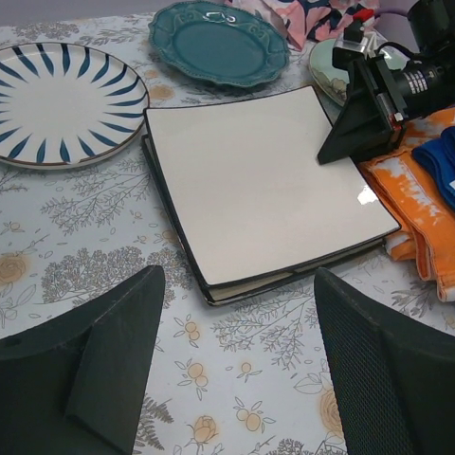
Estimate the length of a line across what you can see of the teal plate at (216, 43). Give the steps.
True size ≈ 20.0 cm
Opposite edges: (149, 26), (288, 61)
Size in pixels = √((288 − 149)² + (61 − 26)²) = 143 px
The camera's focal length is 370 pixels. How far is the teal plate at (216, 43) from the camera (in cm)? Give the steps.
Distance from the camera = focal length × true size / size in pixels = 370 × 20.0 / 143 = 51.7 cm
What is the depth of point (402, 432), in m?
0.069
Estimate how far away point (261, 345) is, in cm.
32.6
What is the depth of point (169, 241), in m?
0.362
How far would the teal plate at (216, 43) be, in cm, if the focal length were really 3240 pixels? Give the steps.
Distance from the camera = focal length × true size / size in pixels = 3240 × 20.0 / 143 = 453.1 cm
